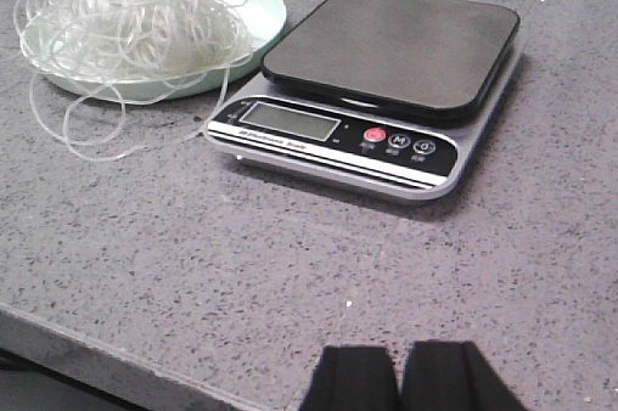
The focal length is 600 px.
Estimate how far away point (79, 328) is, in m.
0.26
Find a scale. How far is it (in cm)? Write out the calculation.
Location: (374, 100)
Endpoints: (265, 57), (492, 115)
Size in the image = sqrt((492 - 265)^2 + (115 - 57)^2) = 234 px
Actual size: about 14.4 cm
Depth = focal length * actual size / size in the image = 600 * 14.4 / 234 = 36.9 cm
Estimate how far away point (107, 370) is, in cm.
26.2
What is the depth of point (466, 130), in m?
0.34
